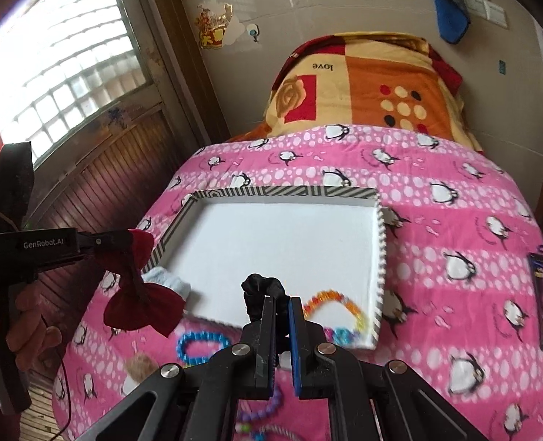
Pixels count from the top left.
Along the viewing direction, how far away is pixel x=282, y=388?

184 mm

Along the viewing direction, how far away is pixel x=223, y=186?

473 mm

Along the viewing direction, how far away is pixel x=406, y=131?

387 mm

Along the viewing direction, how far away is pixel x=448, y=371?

142 mm

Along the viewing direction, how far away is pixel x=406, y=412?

37 mm

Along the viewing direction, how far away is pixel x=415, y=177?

334 mm

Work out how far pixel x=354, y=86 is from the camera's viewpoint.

466 mm

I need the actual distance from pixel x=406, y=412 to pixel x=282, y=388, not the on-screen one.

189 mm

